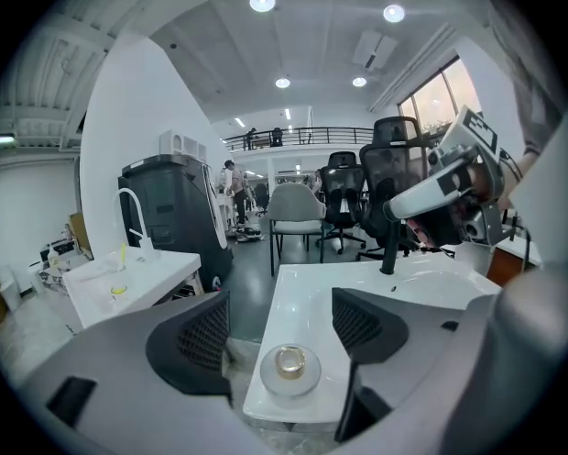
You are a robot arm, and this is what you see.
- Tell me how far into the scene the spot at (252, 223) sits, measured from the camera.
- 3.48 meters.
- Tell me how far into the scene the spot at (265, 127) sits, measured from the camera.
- 5.38 meters.
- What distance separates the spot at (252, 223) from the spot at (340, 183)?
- 2.51 meters.
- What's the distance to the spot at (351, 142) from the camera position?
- 5.13 meters.
